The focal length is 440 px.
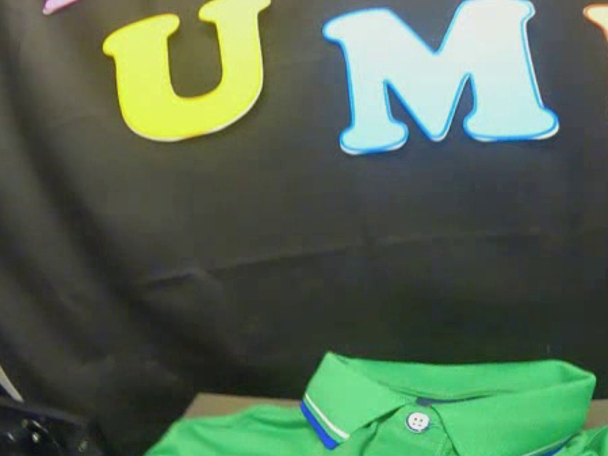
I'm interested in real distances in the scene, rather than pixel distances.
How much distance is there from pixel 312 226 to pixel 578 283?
487 millimetres

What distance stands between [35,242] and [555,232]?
0.990 meters

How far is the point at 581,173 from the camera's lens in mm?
630

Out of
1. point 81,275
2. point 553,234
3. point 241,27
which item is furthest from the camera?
point 81,275

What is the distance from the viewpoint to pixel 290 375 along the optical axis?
832mm

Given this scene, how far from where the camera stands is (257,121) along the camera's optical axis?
0.765 m

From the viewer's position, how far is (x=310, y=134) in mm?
755

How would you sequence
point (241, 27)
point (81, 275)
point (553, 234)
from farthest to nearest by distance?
point (81, 275) → point (241, 27) → point (553, 234)

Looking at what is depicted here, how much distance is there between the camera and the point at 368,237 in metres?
0.762

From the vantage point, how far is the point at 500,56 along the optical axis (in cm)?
63.0

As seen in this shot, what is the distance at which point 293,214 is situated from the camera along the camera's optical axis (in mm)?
782

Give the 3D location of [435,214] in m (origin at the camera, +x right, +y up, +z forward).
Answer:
(0.216, 0.031, 0.721)

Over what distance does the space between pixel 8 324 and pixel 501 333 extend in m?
1.040

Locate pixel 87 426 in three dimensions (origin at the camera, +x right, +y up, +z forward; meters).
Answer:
(-0.200, -0.181, 0.319)

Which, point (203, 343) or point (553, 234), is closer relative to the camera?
point (553, 234)

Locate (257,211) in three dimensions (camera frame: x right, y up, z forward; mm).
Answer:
(-82, 35, 790)

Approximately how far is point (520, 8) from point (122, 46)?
0.712 m

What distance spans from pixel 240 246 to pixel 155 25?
21.46 inches

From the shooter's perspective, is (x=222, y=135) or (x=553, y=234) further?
(x=222, y=135)

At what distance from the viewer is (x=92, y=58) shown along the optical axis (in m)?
0.767

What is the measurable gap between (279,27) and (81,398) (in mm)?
962

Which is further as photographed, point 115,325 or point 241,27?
point 115,325

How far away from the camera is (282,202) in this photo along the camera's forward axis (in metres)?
0.781
